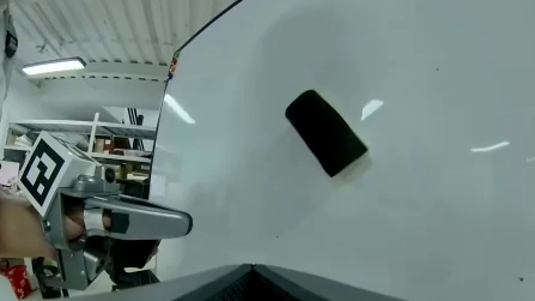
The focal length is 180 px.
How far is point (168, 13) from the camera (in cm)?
207.4
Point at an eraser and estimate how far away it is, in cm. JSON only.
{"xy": [326, 133], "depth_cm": 21.8}
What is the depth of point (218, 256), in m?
0.325
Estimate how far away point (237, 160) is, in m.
0.331
